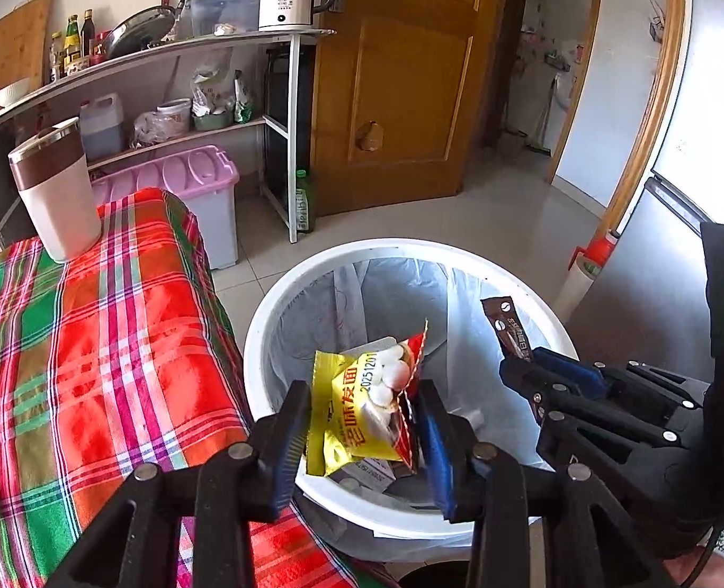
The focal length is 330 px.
Distance, the spot at (x=563, y=302) to the spot at (x=405, y=123) (millimetres)? Answer: The distance is about 875 mm.
Let me check the distance from the spot at (x=583, y=308) to the spot at (x=185, y=345). Use millimetres. Answer: About 742 mm, straight-line.
Which has the larger depth value, the spot at (x=185, y=345) or the spot at (x=591, y=168)? Answer: The more distant is the spot at (x=591, y=168).
Taking depth into account, what's the distance between the spot at (x=568, y=91) and the spot at (x=591, y=168) (millimetres)? Answer: Approximately 1493 mm.
From the camera, how far is the spot at (x=256, y=101) (millimetres)? Answer: I'd say 1033 mm.
Please tell me the depth of the spot at (x=405, y=123) as seen from the camera. Use millimetres. Answer: The spot at (x=405, y=123) sits about 1151 mm away.
Check: the spot at (x=583, y=308) nearer than 390 mm to camera? Answer: No.
